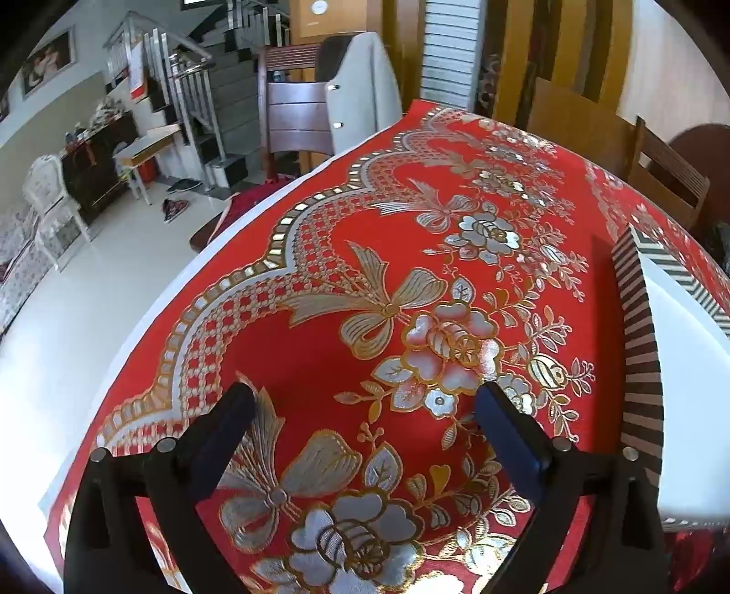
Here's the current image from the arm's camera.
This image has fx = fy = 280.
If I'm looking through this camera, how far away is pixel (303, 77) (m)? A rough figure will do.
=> 0.64
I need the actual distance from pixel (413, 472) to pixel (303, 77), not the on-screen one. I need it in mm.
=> 977
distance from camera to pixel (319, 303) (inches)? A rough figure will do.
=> 6
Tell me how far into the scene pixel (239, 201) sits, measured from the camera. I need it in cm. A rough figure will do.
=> 78
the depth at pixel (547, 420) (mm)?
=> 105
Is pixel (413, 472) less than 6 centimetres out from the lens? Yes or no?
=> no
